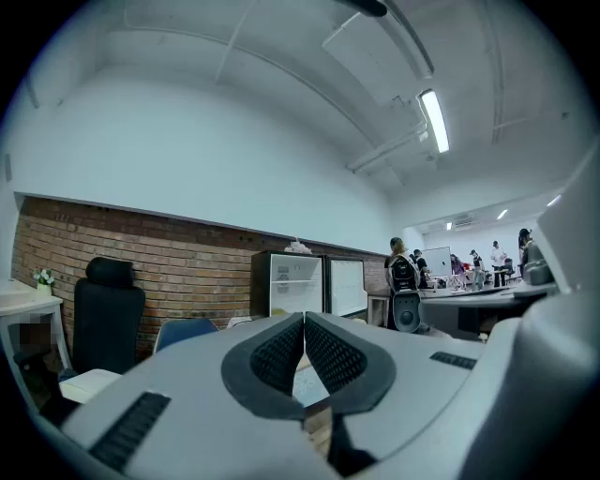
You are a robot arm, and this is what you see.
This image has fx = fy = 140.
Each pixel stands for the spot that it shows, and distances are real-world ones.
how far apart pixel (256, 283) and pixel (249, 290) 26.8 cm
Camera-to-pixel (319, 342) range? 8.4 cm
How far into the scene is pixel (238, 229), counting from the camera? 103.8 cm
So how far is pixel (381, 256) from pixel (264, 187)? 261.4 cm
